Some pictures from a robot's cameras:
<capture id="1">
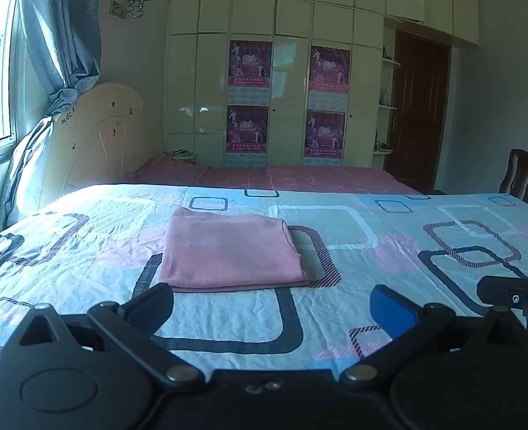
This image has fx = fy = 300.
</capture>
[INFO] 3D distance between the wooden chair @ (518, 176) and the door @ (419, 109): 1.50 m
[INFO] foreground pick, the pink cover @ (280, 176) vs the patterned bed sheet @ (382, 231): the patterned bed sheet
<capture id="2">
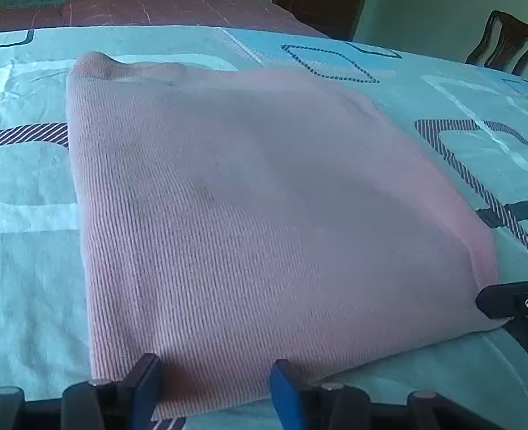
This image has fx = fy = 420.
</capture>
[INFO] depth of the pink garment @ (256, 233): 0.18 m
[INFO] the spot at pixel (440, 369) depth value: 0.19 m
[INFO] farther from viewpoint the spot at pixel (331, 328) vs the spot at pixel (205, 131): the spot at pixel (205, 131)
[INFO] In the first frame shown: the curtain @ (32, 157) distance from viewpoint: 0.82 m
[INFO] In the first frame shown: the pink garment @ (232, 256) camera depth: 0.50 m
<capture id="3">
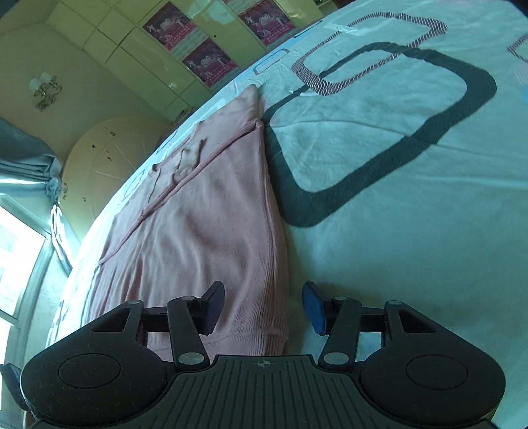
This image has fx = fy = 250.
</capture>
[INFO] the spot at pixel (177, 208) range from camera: 0.37 m
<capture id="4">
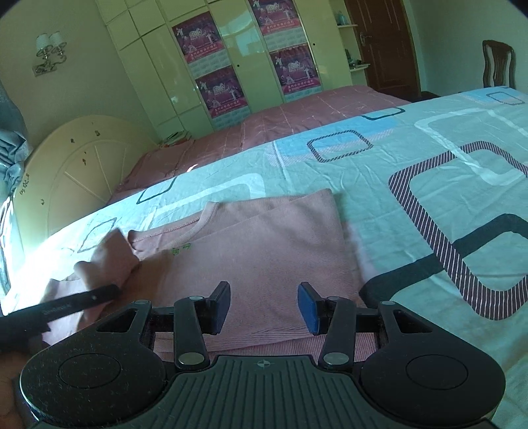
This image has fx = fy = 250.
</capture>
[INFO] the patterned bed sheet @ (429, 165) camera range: 0.29 m
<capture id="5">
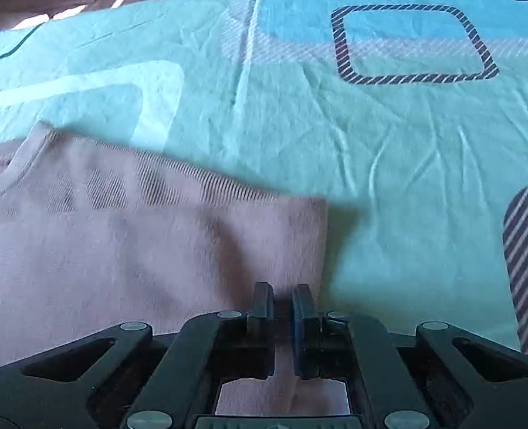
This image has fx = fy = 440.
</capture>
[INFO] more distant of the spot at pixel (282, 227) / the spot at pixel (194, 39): the spot at pixel (194, 39)
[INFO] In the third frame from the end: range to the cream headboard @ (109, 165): 1.43 m
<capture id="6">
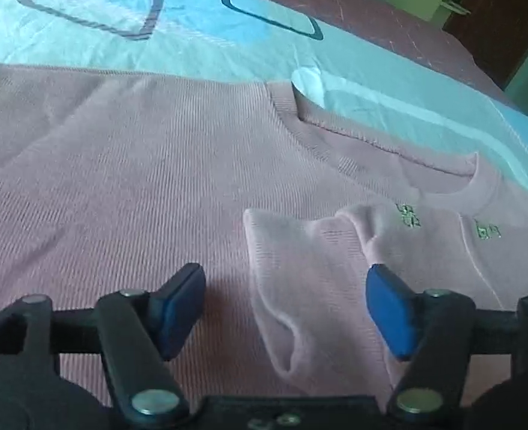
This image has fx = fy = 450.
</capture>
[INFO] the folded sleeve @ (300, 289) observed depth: 0.17 m
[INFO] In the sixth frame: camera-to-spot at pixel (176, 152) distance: 0.21 m
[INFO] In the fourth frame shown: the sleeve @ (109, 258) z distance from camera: 0.26 m
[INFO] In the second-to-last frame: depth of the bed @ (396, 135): 0.22 m
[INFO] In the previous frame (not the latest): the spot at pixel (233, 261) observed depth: 0.17 m
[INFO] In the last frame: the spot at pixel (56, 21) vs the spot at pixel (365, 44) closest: the spot at pixel (56, 21)
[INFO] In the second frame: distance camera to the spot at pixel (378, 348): 0.17 m
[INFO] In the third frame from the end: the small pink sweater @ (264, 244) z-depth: 0.28 m
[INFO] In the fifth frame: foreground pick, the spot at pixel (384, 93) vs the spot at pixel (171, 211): the spot at pixel (171, 211)
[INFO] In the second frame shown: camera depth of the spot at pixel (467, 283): 0.22 m
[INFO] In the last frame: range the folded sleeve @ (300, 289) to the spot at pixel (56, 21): 0.22 m
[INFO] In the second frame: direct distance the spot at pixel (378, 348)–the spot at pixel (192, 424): 0.09 m
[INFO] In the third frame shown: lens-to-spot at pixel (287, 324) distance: 0.16 m
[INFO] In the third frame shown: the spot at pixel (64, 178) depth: 1.07 m
